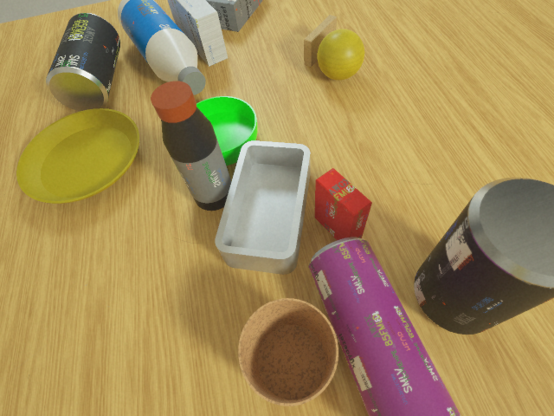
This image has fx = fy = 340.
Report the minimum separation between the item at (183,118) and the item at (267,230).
0.7 cm

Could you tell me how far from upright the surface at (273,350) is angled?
90°

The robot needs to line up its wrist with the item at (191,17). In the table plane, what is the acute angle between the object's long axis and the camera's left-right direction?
59°

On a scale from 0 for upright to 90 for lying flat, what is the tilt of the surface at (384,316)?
80°

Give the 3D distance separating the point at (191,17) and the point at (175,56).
6.2 cm

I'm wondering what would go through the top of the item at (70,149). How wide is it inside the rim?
13.1 cm

